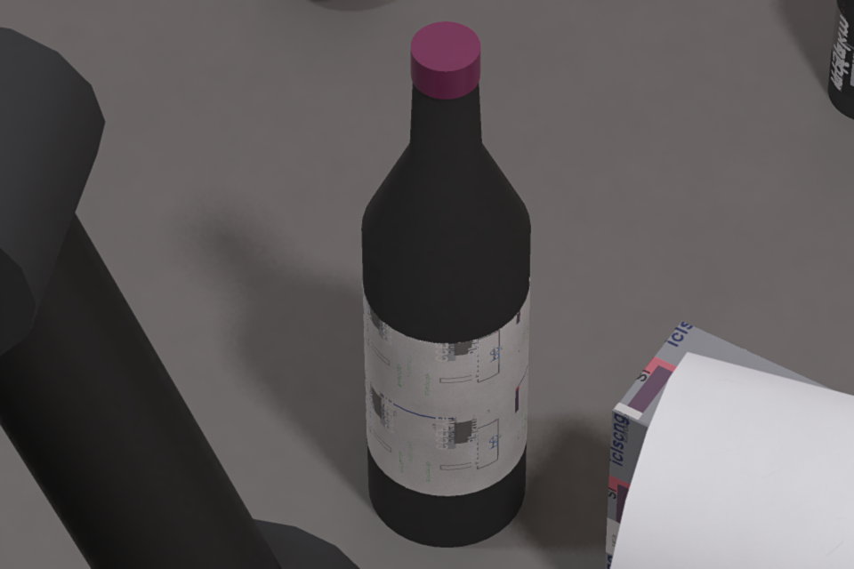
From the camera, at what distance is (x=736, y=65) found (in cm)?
211.1

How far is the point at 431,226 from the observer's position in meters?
1.747

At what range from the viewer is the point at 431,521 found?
6.186 ft

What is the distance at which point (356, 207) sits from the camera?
6.710 ft

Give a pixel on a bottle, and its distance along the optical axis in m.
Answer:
[446,315], 1.772 m

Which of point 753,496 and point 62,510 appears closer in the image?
point 753,496

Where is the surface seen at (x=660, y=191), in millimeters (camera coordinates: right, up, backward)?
(120, 48, -2051)

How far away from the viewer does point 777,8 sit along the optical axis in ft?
7.017

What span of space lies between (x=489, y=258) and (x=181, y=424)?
26.5cm

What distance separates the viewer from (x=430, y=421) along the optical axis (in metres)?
1.830

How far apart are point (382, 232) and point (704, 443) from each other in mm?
547

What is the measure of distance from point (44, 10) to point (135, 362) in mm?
669

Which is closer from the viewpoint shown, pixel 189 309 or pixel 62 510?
pixel 62 510

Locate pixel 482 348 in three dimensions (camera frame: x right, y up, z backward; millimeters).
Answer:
(25, -29, -1795)

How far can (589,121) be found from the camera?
2084 mm

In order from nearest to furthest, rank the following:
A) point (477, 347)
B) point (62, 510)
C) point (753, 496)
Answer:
1. point (753, 496)
2. point (62, 510)
3. point (477, 347)

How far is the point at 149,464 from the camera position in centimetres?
152.1

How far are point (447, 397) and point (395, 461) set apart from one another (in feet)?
0.206
